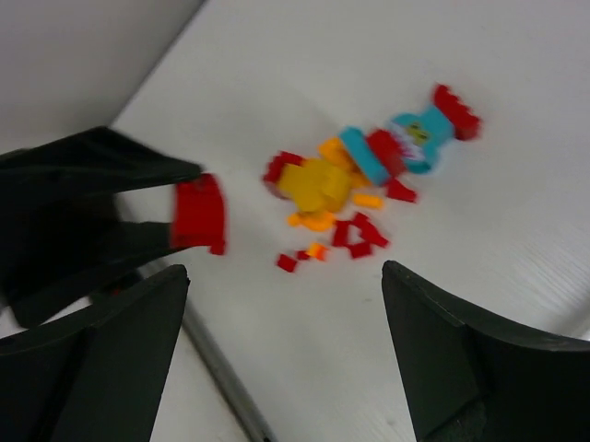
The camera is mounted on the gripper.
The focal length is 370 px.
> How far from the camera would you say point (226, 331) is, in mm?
approx. 457 millimetres
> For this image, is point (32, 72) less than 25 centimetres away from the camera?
nope
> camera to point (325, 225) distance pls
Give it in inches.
approx. 16.6 inches
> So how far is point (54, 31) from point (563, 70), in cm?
approx. 70.2 centimetres
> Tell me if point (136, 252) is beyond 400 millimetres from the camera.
nope
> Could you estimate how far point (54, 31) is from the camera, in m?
approx. 0.575 metres
